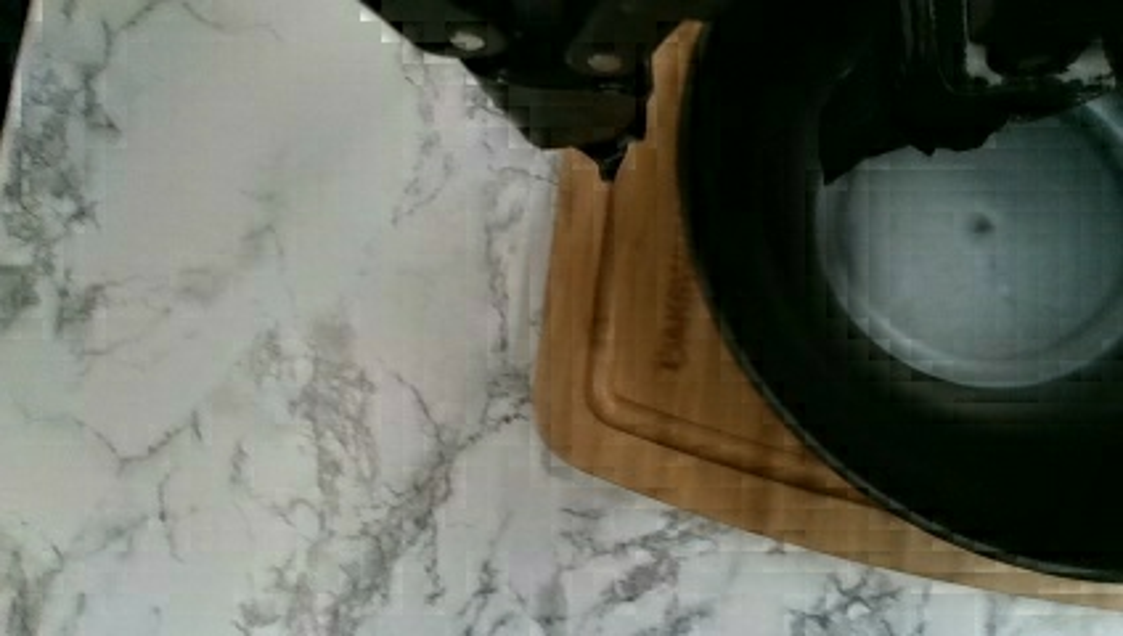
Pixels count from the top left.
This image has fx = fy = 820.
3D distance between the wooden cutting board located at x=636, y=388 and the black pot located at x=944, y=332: 3.4 inches.
